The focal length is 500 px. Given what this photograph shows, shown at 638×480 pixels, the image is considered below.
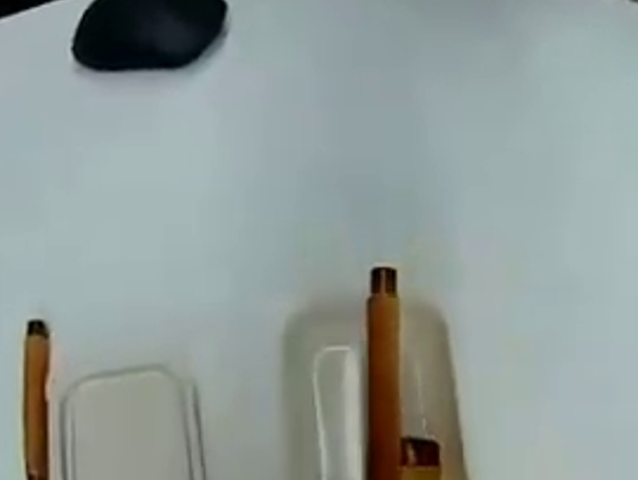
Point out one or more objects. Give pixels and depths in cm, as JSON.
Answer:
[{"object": "open case", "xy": [331, 422], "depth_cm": 15.5}, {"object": "white table", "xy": [587, 209], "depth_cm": 20.1}]

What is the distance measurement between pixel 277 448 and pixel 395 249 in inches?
3.41

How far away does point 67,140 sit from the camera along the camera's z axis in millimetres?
239

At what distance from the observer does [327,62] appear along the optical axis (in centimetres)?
25.6

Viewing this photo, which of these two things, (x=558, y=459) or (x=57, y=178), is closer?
(x=558, y=459)

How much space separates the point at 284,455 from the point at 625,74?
288mm

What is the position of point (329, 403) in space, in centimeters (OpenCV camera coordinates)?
(0.3, 5.4, 15.9)

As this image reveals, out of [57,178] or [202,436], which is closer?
[202,436]

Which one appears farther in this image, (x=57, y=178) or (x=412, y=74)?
(x=412, y=74)

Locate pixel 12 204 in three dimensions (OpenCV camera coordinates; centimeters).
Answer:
(-15.4, -2.5, 21.9)

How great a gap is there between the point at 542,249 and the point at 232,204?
128mm

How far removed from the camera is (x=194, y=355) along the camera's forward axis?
172mm

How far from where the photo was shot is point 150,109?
0.801 ft

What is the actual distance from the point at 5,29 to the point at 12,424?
32.7cm

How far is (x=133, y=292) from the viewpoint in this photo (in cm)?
18.7

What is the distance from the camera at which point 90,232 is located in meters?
0.205

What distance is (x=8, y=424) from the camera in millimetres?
160

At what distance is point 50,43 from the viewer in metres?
0.298
